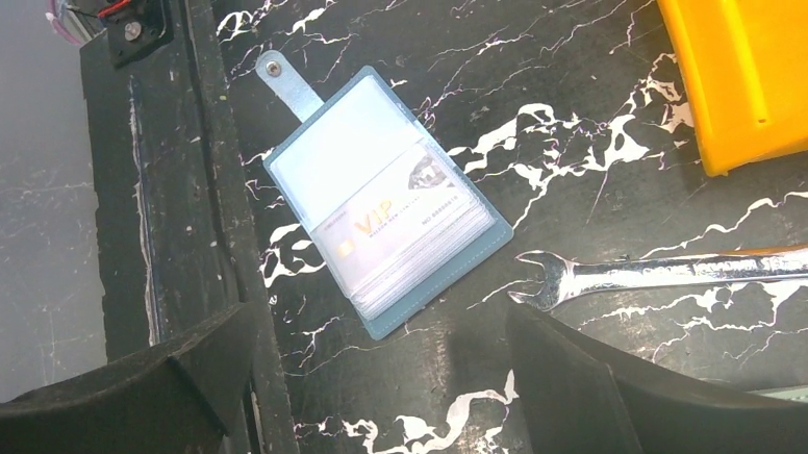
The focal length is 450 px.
[request] Which is closer to the hand's fingertips, the card holder near (402,223) or the wrench?
[reply] the card holder
